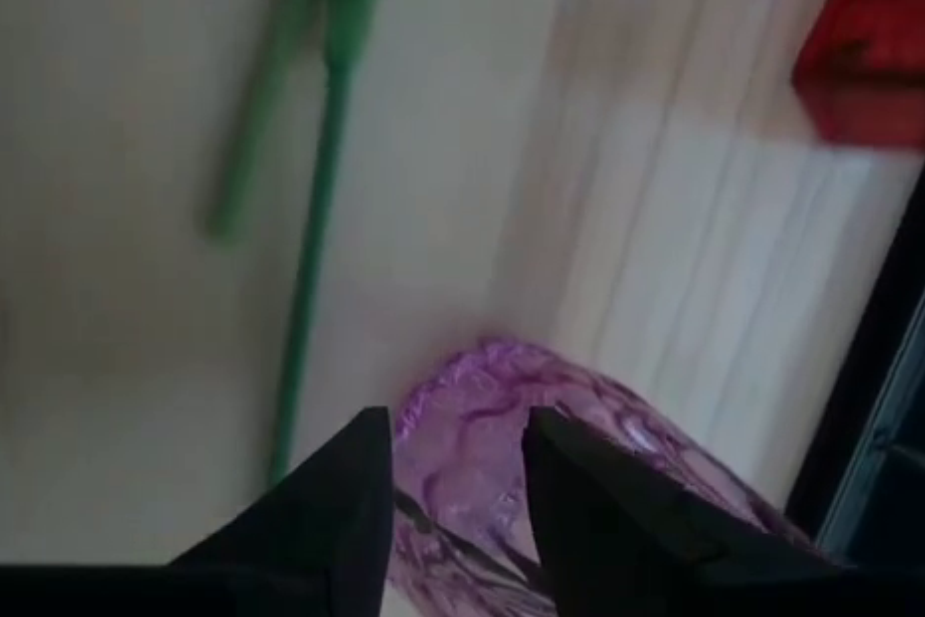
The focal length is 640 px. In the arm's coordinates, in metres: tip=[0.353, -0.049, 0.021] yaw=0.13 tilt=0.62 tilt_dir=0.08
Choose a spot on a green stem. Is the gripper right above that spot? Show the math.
Green stem: pixel (341, 76)
Where the gripper would land: (368, 366)
Offset right in the picture ~ -0.008 m
Offset up in the picture ~ 0.056 m
Picture right, in the arm's axes = (cos(yaw), sin(yaw)) = (cos(0.13), sin(0.13)) = (0.992, 0.130)
Picture up, in the arm's axes = (-sin(yaw), cos(yaw)) = (-0.130, 0.992)
Move = offset right * picture right + offset up * picture up = -0.008 * (0.992, 0.130) + 0.056 * (-0.130, 0.992) = (-0.015, 0.055) m
Goal = tip + move = (0.353, -0.049) + (-0.015, 0.055) = (0.338, 0.006) m
Distance to move = sqrt((-0.015)**2 + 0.055**2) = 0.057 m
Lined up (within 0.02 m)? 0.057 >= 0.02, so no
